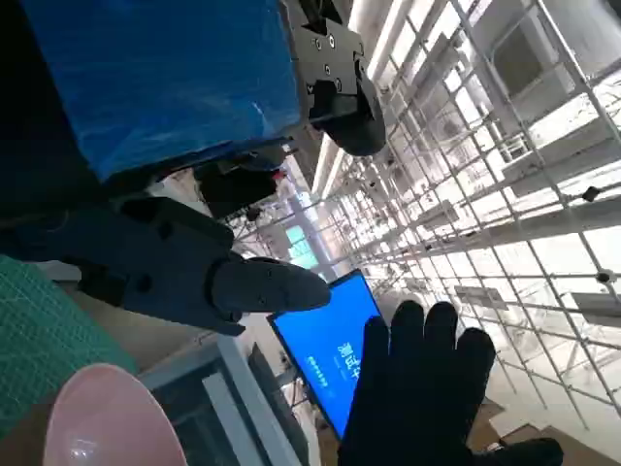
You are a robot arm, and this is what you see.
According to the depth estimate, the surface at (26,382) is thirty-five centimetres from the camera.
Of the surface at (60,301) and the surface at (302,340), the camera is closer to the surface at (60,301).
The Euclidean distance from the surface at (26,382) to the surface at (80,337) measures twelve centimetres.
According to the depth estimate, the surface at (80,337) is forty-seven centimetres from the camera.
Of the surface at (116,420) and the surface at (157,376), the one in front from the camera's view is the surface at (116,420).
